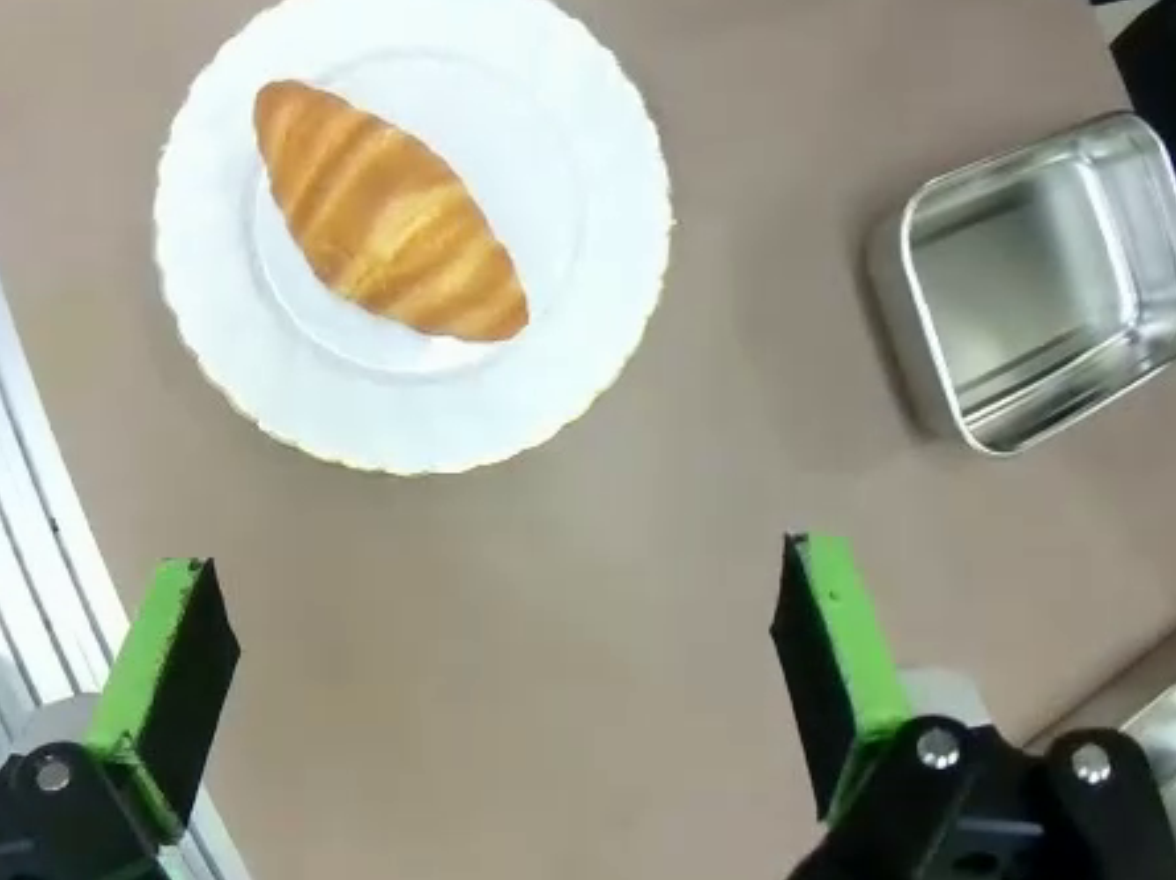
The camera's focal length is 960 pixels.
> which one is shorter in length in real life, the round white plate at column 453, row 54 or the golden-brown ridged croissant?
golden-brown ridged croissant
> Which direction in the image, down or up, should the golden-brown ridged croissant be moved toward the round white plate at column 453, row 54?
up
